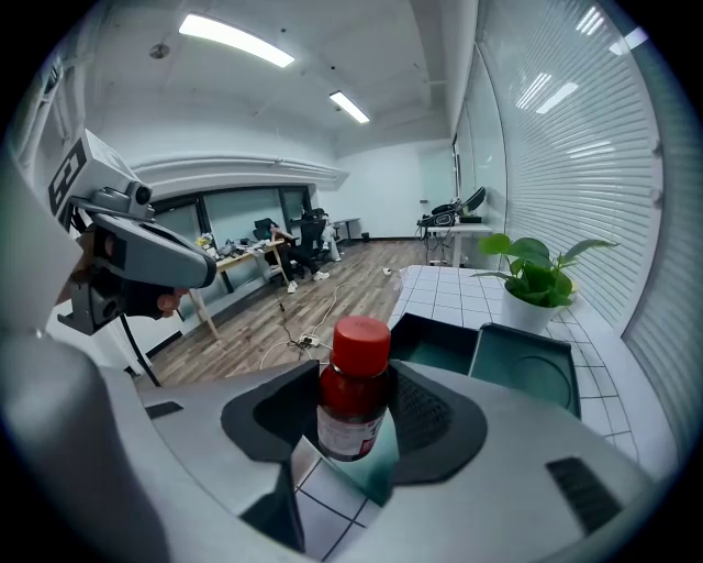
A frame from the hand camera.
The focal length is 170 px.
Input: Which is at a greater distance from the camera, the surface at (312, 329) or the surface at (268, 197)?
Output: the surface at (268, 197)
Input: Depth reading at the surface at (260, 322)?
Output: 1.77 m
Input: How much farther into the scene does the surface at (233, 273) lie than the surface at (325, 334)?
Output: 1.02 m
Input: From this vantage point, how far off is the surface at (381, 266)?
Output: 2.83 m
